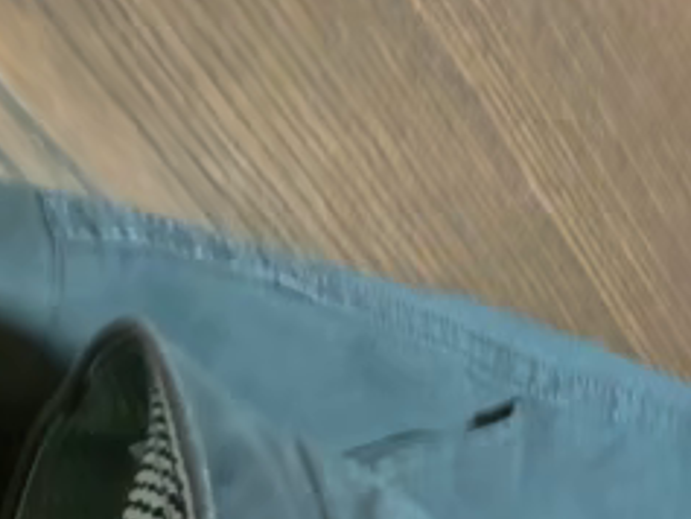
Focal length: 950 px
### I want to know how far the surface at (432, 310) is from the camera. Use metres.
Roughly 0.249m from the viewpoint.

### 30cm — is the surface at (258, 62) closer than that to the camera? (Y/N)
Y

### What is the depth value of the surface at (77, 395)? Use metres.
Estimated at 0.173m.

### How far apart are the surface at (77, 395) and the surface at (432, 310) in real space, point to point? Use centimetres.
roughly 10.5cm

